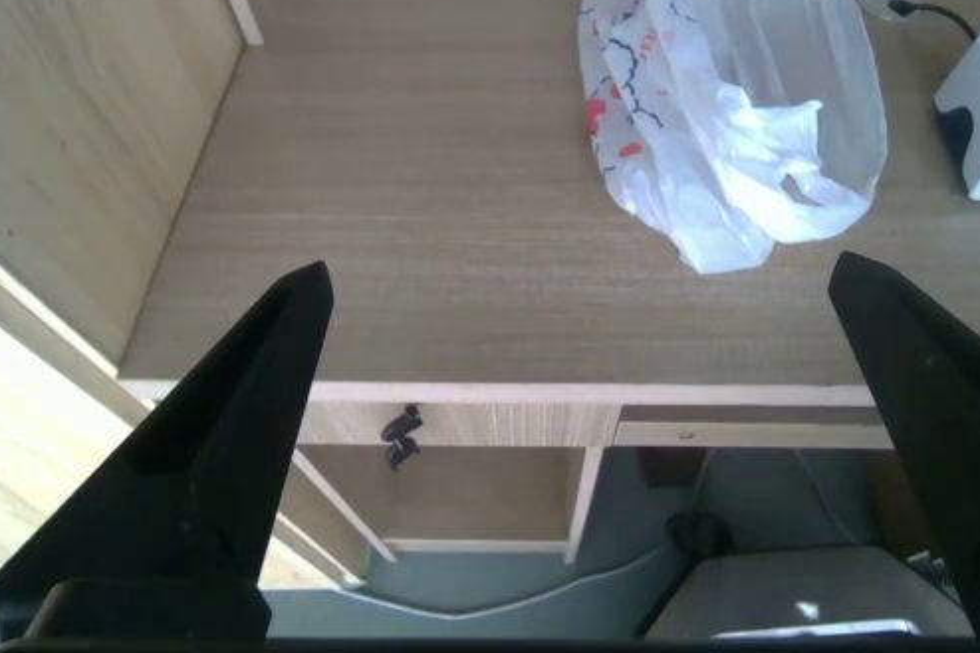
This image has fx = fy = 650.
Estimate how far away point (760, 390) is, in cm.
39.0
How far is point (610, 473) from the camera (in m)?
1.07
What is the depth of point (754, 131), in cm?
33.6
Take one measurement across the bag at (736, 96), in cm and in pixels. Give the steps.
True size ≈ 21.1 cm
Endpoints: (589, 116), (880, 77)
Size in the image = √((880 - 589)² + (116 - 77)²) = 294 px
